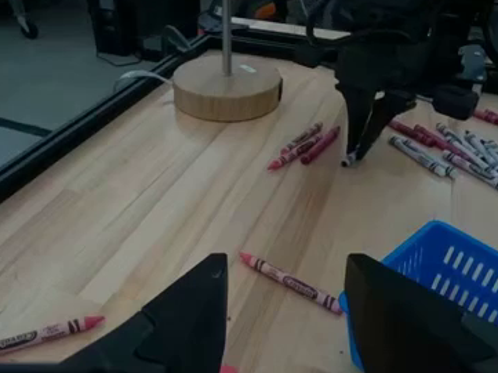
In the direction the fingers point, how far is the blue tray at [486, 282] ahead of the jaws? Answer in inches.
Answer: 6.4 in ahead.
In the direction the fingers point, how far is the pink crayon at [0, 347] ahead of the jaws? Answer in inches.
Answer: 5.3 in ahead.
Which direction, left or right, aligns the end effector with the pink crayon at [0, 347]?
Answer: Left, judging by the image.
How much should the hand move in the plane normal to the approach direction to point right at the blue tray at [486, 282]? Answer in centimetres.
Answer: It's 14.3 cm right and 9.7 cm down in the gripper's frame.
